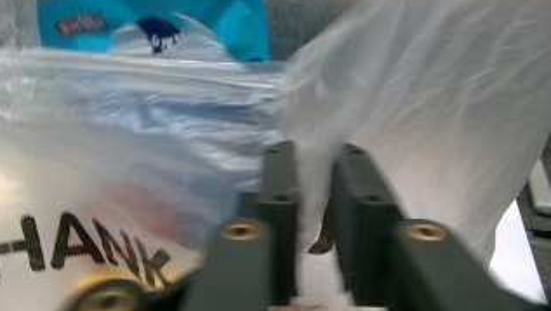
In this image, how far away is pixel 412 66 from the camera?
120 millimetres

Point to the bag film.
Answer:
(468,82)

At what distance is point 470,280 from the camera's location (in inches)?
2.24

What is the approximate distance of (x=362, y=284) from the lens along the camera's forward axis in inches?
3.14

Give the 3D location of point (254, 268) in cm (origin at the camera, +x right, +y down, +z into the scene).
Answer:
(-0.3, 1.9, 6.1)

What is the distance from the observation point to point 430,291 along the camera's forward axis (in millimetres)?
56

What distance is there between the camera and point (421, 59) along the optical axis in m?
0.119

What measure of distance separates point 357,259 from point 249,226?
0.025 m

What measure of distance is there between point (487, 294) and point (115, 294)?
0.185ft

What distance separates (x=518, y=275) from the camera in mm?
319

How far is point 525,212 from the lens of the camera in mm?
1316

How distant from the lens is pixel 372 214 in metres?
0.077

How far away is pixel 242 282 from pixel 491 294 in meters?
0.037

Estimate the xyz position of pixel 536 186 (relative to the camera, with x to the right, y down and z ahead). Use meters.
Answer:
(0.969, 0.117, 1.380)
